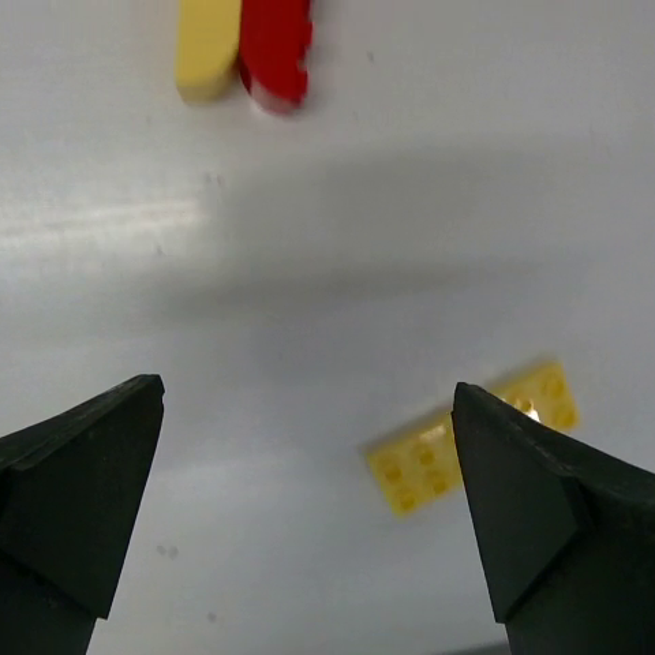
**Question:** Would moving the gripper left in the camera's view bring it closer to the yellow lego at x=415, y=464?
**Answer:** no

**Question:** Would a rightward swipe starting at the yellow block at x=209, y=33, as seen by the camera, head toward the yellow lego at x=415, y=464?
**Answer:** yes

